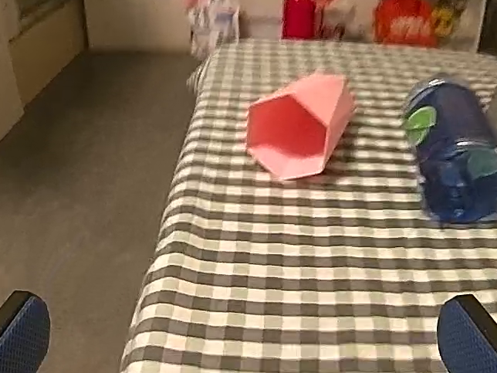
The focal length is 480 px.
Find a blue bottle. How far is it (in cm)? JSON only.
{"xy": [462, 161], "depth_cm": 28.0}
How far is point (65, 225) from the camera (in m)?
1.049
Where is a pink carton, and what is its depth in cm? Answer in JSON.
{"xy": [295, 126], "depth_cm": 36.2}
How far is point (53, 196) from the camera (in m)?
1.137
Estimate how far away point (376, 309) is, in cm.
25.3
